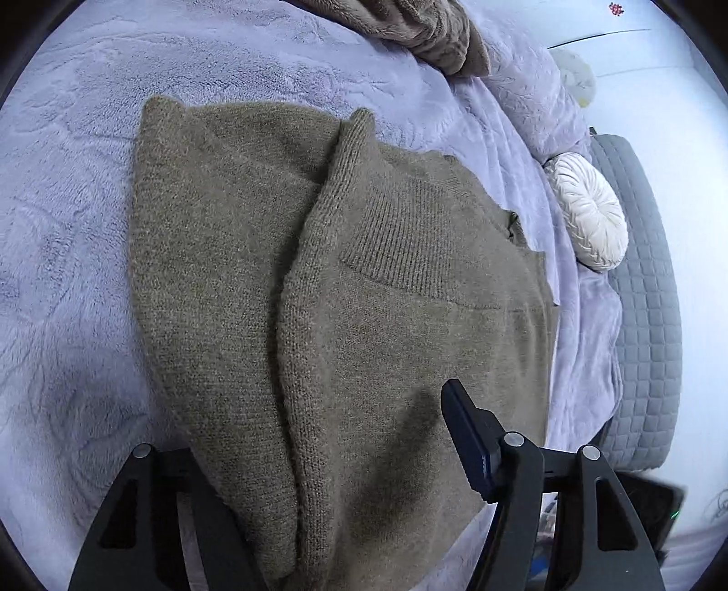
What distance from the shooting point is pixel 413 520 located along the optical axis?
12.0cm

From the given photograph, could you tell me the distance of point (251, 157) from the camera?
0.092m

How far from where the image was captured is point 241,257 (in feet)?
0.288

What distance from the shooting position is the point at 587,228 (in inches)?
21.70

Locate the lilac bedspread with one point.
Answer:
(68,227)

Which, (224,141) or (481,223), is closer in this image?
(224,141)

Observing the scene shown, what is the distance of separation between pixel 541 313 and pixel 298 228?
289 mm

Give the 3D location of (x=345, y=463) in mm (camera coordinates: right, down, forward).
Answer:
(-8, 62, 101)

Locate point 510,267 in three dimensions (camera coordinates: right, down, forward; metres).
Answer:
(0.133, -0.039, 0.230)

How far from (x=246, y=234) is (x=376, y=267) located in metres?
0.058

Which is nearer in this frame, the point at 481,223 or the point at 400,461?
the point at 400,461

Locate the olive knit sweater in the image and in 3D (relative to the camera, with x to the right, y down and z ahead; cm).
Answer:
(364, 318), at (0.0, 0.3, 11.7)

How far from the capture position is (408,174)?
5.97 inches

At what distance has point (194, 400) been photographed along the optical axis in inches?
2.67

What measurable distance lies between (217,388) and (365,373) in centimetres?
6.1

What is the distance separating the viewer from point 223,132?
81 mm

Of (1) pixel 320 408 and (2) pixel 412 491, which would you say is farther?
(2) pixel 412 491

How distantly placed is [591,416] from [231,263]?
843 mm

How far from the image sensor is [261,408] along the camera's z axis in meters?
0.080
